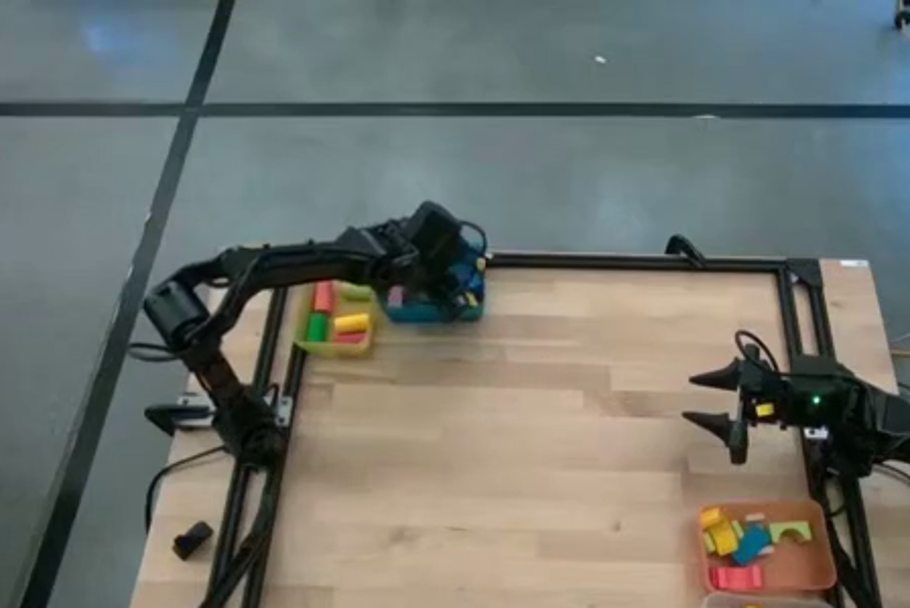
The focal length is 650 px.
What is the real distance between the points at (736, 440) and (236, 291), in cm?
65.9
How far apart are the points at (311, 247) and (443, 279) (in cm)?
26.6
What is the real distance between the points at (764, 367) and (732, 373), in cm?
8.3
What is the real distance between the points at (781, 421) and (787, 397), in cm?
3.7
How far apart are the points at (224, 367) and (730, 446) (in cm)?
67.0
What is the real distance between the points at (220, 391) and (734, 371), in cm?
71.4
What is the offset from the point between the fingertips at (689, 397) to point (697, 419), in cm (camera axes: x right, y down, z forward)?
0.5, 3.2, -3.1
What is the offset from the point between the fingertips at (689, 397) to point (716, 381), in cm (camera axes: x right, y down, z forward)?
4.1, -2.5, 0.1
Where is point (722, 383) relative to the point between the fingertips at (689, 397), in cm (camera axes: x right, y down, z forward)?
5.1, -2.2, 0.3
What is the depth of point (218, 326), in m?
0.710
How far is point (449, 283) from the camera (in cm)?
103.1
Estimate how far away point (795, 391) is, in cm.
91.0
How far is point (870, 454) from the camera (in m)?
0.902
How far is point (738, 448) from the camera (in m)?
0.888
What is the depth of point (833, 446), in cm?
92.8
